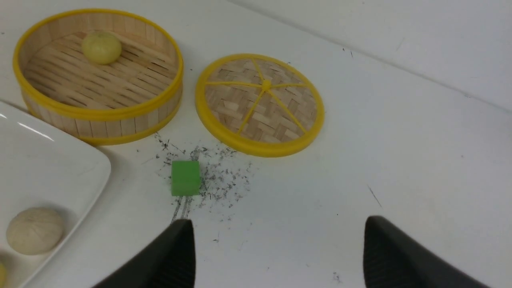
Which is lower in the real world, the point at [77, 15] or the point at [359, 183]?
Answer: The point at [359, 183].
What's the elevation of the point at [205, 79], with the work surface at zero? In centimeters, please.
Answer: 2.0 cm.
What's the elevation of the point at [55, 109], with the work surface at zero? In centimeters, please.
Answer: 5.5 cm.
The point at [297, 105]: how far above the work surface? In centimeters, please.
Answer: 2.7 cm.
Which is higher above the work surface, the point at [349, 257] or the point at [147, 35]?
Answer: The point at [147, 35].
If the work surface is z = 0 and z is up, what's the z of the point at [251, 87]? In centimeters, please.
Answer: 3.4 cm.
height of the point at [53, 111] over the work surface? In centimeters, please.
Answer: 5.0 cm.
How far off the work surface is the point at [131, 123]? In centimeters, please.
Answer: 4.1 cm.
